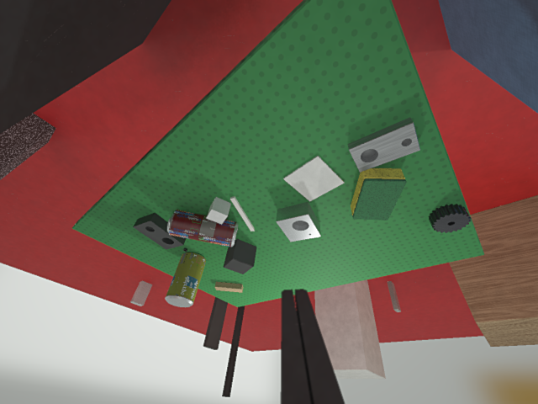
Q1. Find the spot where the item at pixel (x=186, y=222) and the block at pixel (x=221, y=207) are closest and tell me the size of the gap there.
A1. ~8 mm

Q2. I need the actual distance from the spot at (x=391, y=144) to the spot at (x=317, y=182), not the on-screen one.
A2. ~124 mm

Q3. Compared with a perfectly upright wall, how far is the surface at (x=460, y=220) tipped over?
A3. ~90 degrees

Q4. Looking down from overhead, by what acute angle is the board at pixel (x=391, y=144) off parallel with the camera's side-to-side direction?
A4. ~33 degrees

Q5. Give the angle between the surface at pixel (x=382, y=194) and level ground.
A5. ~0 degrees

